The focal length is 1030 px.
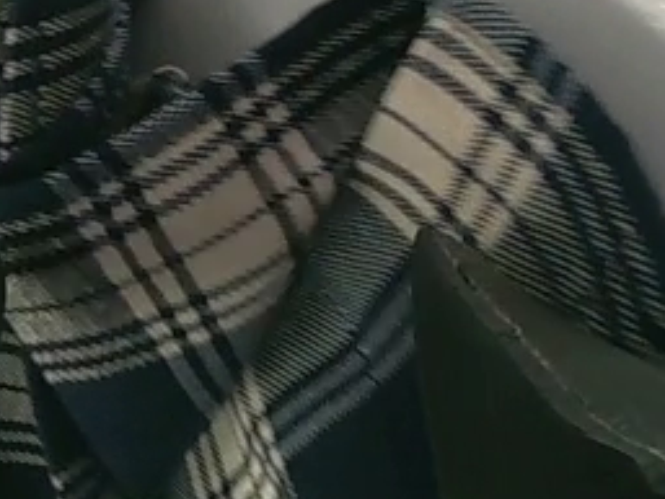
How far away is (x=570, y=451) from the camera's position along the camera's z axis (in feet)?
0.27

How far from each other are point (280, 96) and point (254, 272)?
1.18 inches

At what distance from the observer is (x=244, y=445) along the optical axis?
180 mm

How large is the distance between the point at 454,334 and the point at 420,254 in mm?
25

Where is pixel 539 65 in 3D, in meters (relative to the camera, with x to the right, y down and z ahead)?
(0.029, -0.026, 0.145)

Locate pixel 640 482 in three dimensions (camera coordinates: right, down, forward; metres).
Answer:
(0.020, 0.015, 0.070)

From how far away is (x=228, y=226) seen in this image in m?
0.16

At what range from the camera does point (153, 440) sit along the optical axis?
18.1cm

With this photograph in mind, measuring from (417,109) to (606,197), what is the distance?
0.099ft

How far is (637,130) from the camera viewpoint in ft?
0.53

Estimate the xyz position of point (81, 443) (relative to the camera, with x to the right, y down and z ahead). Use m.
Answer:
(-0.044, 0.034, 0.180)

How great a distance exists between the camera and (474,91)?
0.15 metres

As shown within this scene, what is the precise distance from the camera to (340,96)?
0.16m

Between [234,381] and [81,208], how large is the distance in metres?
0.04

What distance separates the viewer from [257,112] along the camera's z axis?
6.20 inches

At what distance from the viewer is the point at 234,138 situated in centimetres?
15.8

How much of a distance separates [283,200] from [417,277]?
2.7cm

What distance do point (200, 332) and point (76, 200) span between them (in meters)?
0.03
